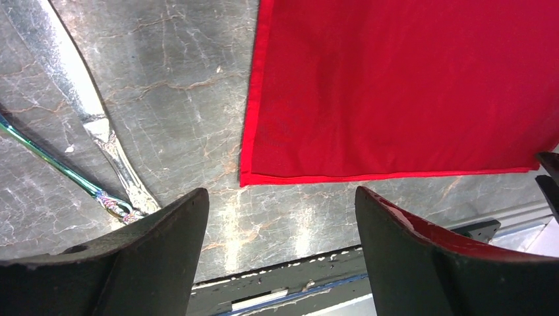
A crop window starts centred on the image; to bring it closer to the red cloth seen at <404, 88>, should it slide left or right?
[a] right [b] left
[a]
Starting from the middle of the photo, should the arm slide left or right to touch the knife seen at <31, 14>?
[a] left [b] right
[a]
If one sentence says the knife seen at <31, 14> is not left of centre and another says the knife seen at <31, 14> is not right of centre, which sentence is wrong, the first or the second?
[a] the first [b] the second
[a]
